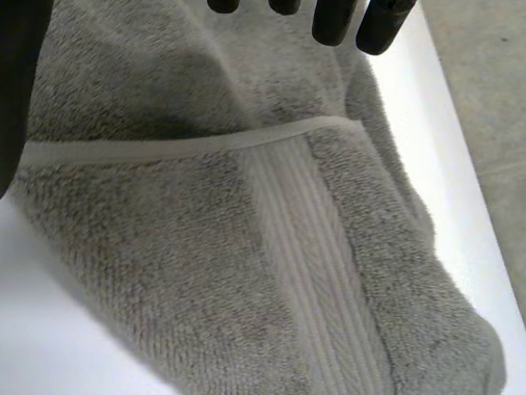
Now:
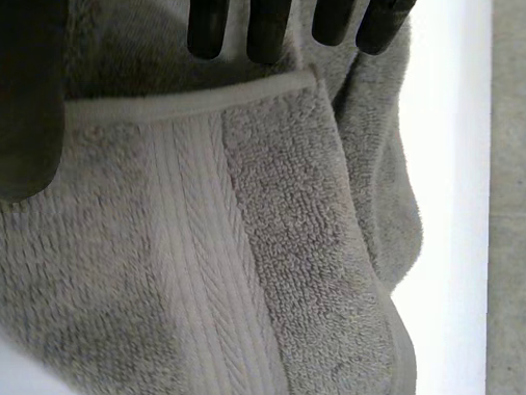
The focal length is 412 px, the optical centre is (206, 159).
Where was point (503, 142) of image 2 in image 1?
[467, 107]
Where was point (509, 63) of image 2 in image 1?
[448, 37]
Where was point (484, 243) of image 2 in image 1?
[481, 203]
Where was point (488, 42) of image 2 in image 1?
[423, 23]
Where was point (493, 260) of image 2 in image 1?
[494, 216]
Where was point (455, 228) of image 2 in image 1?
[452, 197]
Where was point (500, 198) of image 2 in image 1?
[481, 157]
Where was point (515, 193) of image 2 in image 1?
[492, 150]
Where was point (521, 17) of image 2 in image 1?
out of view
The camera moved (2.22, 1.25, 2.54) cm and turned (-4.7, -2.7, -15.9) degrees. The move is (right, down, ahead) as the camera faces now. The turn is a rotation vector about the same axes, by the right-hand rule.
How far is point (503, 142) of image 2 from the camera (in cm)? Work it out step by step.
Match in image 1: (467, 107)
Lens distortion: small
Corrected for the turn = (467, 107) rotated by (4.7, 2.7, 15.9) degrees = (506, 150)
Shift in y = 150 − 142 = 8 px, too small to triangulate
Depth by eye ≈ 63.8 cm
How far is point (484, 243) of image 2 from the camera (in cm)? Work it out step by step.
Match in image 1: (481, 203)
Lens distortion: small
Corrected for the turn = (481, 203) rotated by (4.7, 2.7, 15.9) degrees = (487, 248)
Shift in y = 248 − 243 = 5 px, too small to triangulate
Depth by eye ≈ 57.9 cm
